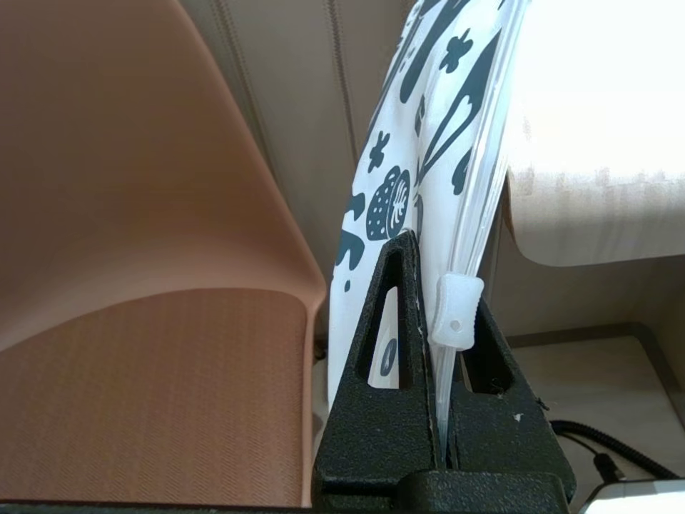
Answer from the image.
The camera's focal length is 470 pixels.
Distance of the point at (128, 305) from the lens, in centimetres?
approximately 67 cm
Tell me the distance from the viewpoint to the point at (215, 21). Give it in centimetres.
approximately 57 cm
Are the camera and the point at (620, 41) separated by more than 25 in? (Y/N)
N
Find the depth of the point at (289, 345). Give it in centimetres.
approximately 57 cm
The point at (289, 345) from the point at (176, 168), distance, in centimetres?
approximately 27 cm
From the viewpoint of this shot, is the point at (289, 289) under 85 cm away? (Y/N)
Y
